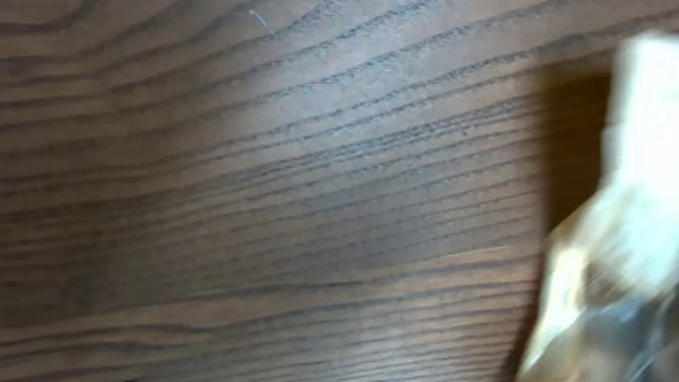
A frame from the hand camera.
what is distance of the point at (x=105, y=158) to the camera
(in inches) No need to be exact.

7 inches.

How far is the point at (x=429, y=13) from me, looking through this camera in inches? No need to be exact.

8 inches.

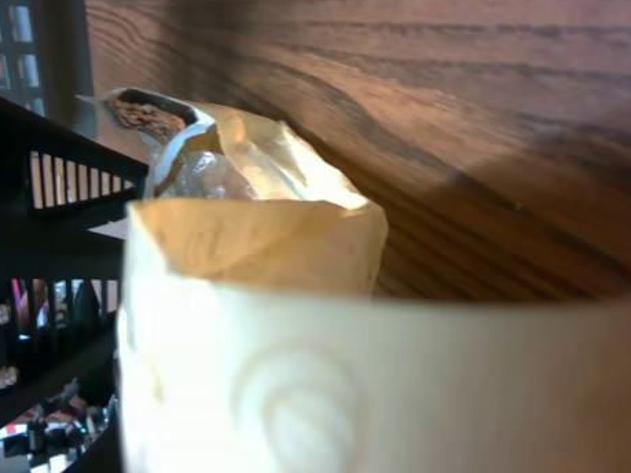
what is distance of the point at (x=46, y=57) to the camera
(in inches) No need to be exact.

14 inches.

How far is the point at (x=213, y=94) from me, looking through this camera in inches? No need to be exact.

7 inches.

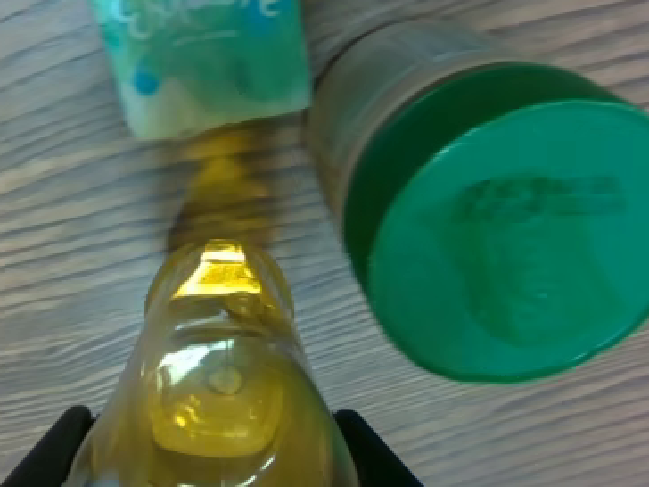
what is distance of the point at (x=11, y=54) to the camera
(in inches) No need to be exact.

6 inches.

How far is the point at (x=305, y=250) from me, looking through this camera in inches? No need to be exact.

8 inches.

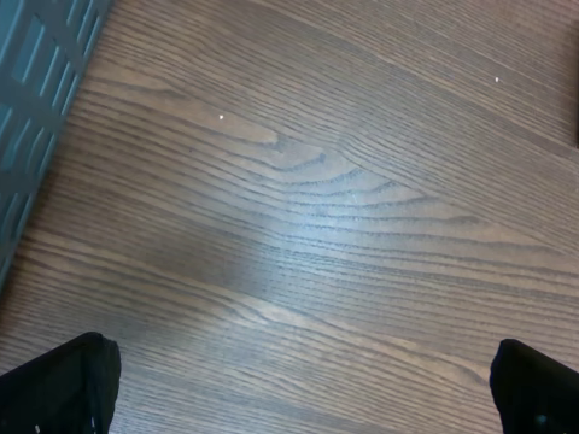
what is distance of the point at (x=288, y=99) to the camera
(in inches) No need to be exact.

12 inches.

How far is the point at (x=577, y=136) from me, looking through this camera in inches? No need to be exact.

14 inches.

